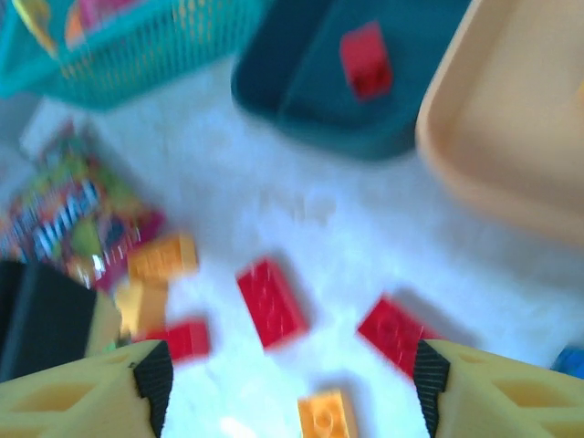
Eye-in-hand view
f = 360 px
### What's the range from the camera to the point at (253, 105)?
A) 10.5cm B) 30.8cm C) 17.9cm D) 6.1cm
B

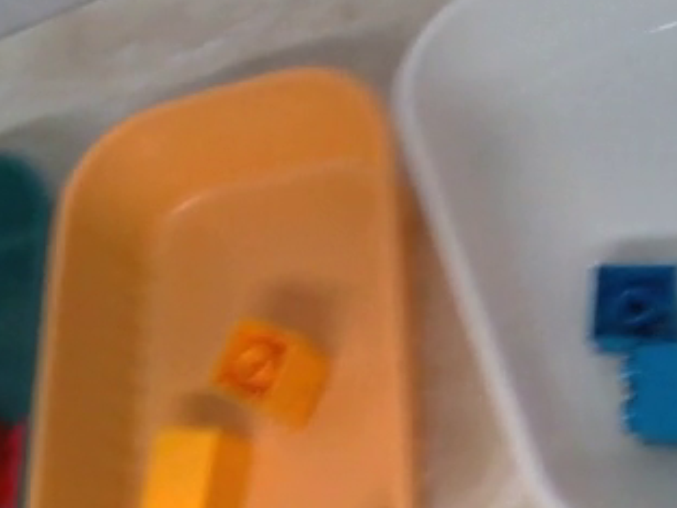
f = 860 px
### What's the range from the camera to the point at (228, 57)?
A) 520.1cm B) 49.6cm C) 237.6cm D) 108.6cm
B

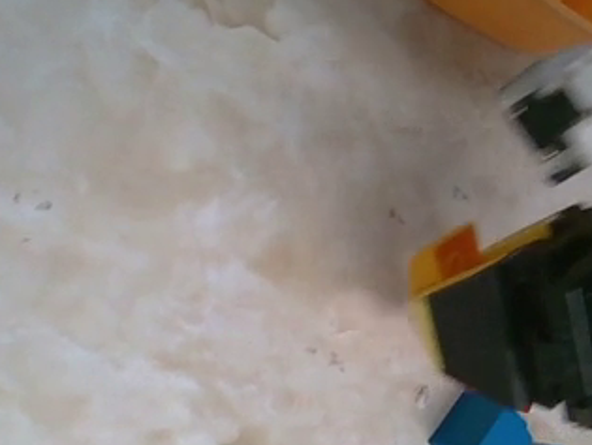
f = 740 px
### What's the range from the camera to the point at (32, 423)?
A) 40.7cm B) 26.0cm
B

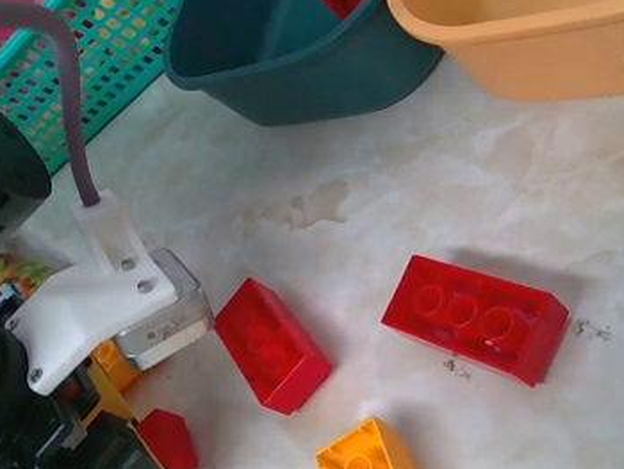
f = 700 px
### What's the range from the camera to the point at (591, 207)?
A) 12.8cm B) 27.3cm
B

